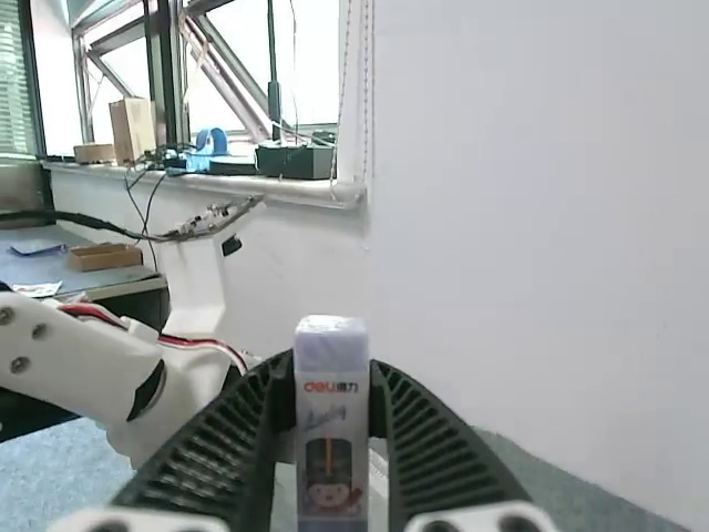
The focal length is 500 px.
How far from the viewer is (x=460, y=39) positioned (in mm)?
563

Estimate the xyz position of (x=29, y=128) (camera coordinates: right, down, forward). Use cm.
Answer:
(-162.8, -67.5, 242.6)

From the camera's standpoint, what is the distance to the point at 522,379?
557mm

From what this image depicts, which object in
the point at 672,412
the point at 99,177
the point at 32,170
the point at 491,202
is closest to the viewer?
the point at 672,412

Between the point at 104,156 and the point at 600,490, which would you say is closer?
the point at 600,490

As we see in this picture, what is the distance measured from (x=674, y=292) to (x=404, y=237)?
0.319 metres

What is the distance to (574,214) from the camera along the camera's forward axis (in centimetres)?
49.7

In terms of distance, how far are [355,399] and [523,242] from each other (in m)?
0.460

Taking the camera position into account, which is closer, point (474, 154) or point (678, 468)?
point (678, 468)

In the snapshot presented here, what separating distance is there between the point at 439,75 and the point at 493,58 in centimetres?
7.3

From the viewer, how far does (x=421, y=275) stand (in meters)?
0.650

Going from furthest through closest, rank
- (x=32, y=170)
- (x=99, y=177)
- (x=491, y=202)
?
(x=32, y=170), (x=99, y=177), (x=491, y=202)

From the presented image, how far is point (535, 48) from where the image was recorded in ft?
1.653

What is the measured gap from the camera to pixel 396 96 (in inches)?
25.33

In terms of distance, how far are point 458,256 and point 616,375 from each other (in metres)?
0.213

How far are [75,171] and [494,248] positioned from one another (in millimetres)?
1780

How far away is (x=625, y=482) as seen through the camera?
1.640ft

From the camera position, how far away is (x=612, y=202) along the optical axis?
0.471 m

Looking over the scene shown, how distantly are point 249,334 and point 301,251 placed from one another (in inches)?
10.51

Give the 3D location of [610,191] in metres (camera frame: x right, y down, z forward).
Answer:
(0.231, -0.071, 0.471)

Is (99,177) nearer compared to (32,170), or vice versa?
(99,177)

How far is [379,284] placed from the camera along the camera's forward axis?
710 millimetres

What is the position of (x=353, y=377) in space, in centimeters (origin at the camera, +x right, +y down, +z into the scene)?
(-0.3, 2.6, 11.7)
